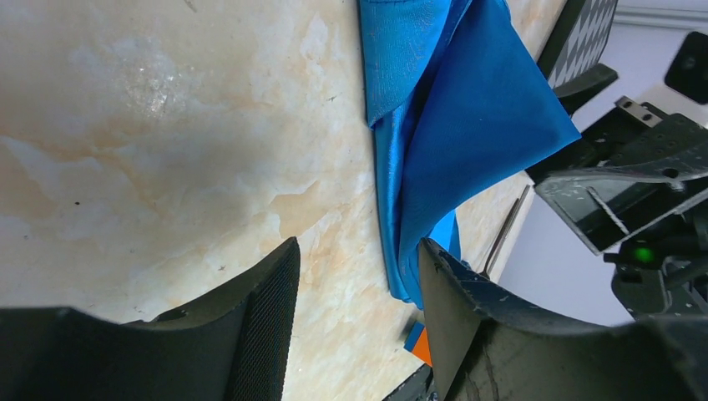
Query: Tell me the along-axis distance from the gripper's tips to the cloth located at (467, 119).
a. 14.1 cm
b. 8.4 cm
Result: b.
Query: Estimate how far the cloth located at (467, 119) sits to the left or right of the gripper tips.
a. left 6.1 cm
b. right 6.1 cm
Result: b.
